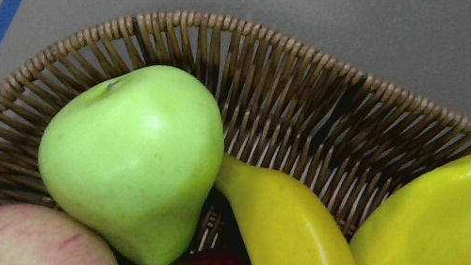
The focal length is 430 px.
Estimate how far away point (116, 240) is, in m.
0.179
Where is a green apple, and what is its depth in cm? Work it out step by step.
Position in the image: (132, 150)
Edge pixels: (87, 225), (198, 80)
Span in pixels = √((198 − 87)² + (225 − 80)²) = 183 px
Real span ≈ 7.1 cm
Distance = focal length × real span / span in pixels = 430 × 7.1 / 183 = 16.7 cm
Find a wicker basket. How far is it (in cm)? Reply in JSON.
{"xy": [305, 115], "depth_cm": 21.2}
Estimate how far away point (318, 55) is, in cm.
18.6
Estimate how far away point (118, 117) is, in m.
0.161
